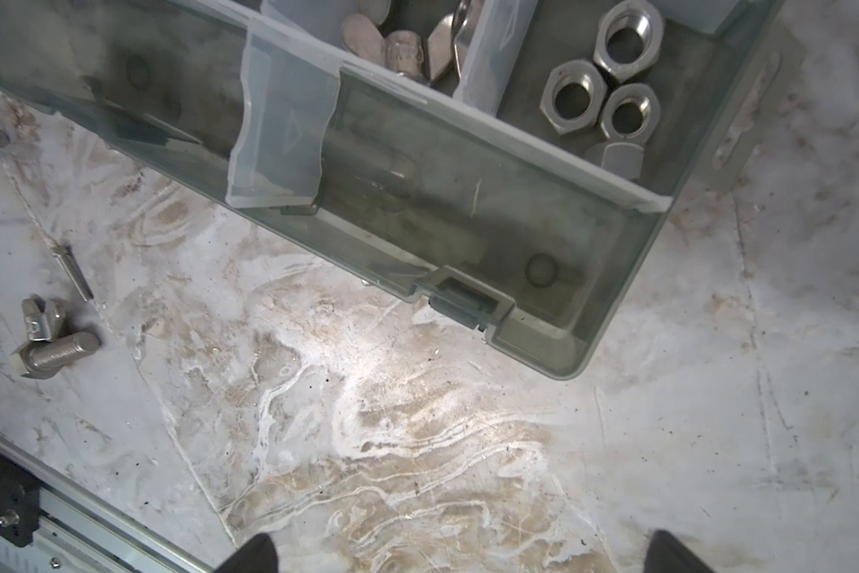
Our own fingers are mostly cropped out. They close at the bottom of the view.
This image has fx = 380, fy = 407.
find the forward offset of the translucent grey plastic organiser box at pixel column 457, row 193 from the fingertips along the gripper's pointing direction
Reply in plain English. Along the tool axis, the translucent grey plastic organiser box at pixel column 457, row 193 sits beyond the tool tip by 133 millimeters.
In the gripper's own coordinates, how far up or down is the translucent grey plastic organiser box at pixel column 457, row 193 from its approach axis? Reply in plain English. The up/down move of the end effector in its own frame that lines it up with the translucent grey plastic organiser box at pixel column 457, row 193 is 62 millimeters up.
